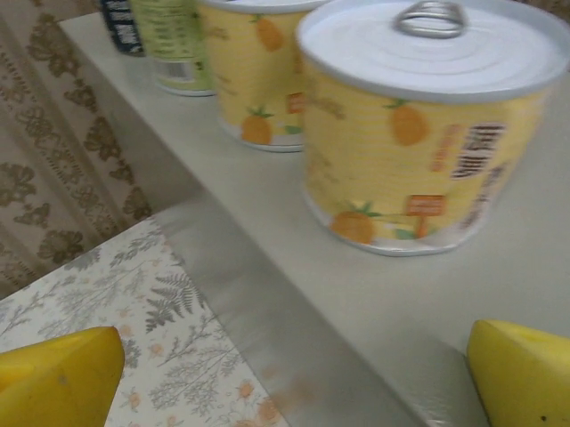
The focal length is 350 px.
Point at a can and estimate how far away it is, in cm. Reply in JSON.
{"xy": [428, 92], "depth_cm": 7.9}
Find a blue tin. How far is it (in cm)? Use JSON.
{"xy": [118, 15], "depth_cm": 22.5}
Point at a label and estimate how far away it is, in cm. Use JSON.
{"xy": [169, 22], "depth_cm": 17.4}
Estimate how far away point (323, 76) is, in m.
0.091
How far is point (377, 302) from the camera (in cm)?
10.9
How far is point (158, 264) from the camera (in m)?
0.550
